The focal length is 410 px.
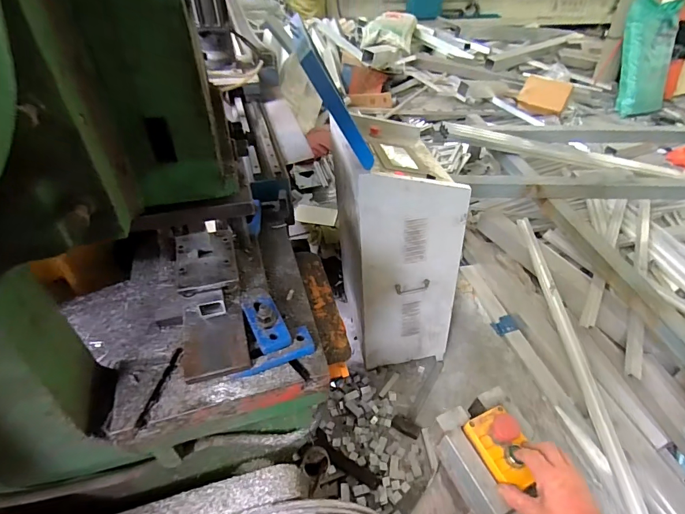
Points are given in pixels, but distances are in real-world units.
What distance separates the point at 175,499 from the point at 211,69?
1.182m

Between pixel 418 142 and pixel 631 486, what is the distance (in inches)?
51.04

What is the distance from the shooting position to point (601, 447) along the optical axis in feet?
4.190

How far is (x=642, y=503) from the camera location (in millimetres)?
1142

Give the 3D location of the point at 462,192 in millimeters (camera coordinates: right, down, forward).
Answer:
(335, -179, 1100)

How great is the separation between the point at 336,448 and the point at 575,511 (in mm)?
1024

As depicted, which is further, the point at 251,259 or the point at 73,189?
the point at 251,259

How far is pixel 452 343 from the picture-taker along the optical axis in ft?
5.475

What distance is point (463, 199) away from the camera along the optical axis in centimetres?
111.2

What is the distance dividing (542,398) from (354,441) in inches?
28.47

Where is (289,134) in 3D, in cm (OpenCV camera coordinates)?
(-14.4, -34.7, 116.6)

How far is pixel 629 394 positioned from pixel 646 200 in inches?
47.26

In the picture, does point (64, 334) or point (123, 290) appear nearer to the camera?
point (64, 334)

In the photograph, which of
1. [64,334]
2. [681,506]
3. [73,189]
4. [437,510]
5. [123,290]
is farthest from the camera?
[681,506]

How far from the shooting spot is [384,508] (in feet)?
4.033

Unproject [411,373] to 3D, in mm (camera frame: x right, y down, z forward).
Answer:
(274, 459, 1578)

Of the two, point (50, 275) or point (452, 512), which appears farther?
point (50, 275)

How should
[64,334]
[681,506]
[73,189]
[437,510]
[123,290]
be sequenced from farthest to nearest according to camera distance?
1. [681,506]
2. [123,290]
3. [437,510]
4. [64,334]
5. [73,189]

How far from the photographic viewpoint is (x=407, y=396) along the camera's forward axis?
1.505 m

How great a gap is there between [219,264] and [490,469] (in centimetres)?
55.8

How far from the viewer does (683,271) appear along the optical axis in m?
1.778

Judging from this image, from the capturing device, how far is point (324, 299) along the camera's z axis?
0.932 meters

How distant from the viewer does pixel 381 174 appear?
1.051 meters
